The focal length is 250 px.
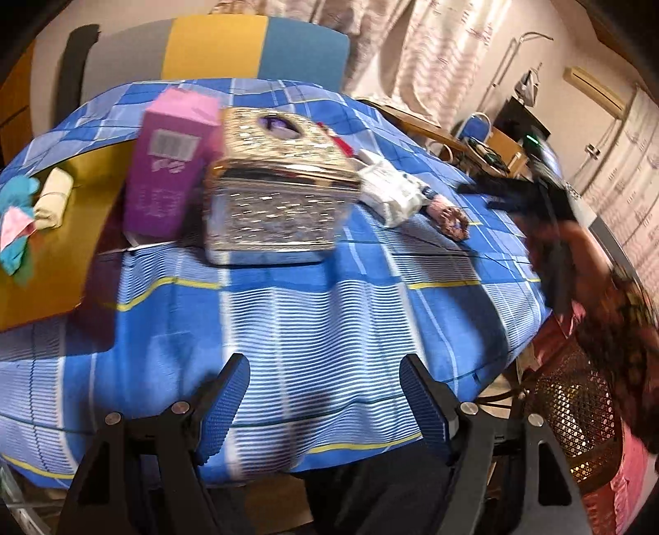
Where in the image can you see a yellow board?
(62,268)

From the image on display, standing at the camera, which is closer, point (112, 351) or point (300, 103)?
point (112, 351)

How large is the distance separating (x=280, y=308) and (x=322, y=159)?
121mm

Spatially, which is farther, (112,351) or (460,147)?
(460,147)

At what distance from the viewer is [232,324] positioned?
170 mm

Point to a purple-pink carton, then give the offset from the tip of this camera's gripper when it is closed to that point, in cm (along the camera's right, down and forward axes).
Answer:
[169, 165], offset (-11.6, -12.7, 1.8)

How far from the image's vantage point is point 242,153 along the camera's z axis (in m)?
0.15

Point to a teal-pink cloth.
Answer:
(17, 222)

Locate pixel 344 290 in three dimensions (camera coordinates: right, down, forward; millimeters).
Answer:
(18, 3, 225)

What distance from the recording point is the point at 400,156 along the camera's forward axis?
1.708 ft

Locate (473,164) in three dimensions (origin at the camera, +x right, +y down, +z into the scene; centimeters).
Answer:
(112.5, -92.2, 149.6)

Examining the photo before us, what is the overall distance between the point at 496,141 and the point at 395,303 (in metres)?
2.32

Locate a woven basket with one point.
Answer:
(577, 420)

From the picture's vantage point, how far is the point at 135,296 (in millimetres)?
171

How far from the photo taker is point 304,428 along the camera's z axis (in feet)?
0.49

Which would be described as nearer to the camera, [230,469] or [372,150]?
[230,469]

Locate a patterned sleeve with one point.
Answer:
[618, 321]

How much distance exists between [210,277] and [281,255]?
6.5 cm

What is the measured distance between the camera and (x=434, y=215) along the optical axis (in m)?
0.38

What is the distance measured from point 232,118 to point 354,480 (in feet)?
1.20

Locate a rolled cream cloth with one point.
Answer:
[52, 198]

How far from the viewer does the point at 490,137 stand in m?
1.57

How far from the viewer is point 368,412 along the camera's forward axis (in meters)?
0.17
